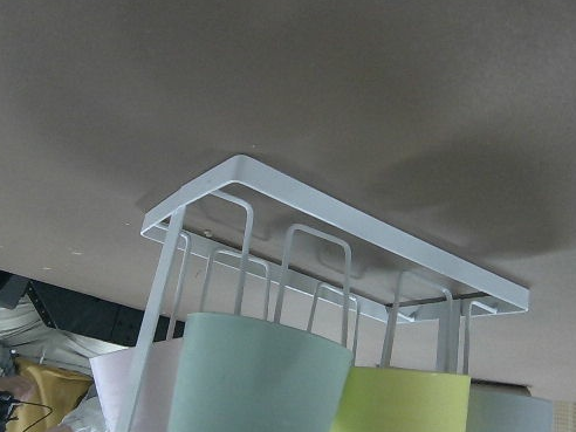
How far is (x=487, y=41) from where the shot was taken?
16.3 cm

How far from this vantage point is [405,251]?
11.85 inches

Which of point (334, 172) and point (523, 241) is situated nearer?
point (334, 172)

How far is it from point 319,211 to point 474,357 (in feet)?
1.32

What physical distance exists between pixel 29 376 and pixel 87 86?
4.850 ft

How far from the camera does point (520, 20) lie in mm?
154

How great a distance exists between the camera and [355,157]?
239 mm

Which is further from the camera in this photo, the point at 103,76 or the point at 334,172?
the point at 334,172

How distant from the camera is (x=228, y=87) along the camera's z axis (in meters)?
0.21

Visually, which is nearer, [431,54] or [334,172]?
[431,54]

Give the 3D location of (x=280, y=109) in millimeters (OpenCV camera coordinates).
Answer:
(-3, -42, 215)

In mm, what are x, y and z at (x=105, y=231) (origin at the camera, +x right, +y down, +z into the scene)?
(-134, 11, 401)

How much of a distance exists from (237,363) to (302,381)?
0.086 ft

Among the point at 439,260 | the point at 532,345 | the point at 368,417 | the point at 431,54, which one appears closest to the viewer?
the point at 431,54

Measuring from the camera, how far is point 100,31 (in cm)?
19.1

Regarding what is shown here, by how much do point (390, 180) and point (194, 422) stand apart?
13.5cm

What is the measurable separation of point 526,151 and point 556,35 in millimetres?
63

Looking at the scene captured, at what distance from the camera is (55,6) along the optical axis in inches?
7.23

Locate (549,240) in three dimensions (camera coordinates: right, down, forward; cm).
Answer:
(13.5, 1.3, 28.1)

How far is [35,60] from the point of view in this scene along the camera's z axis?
215 millimetres

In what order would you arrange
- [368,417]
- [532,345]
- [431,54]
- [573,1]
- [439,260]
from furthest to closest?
[532,345] → [439,260] → [368,417] → [431,54] → [573,1]

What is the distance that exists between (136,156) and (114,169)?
0.03 meters

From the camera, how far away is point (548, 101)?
0.598 ft
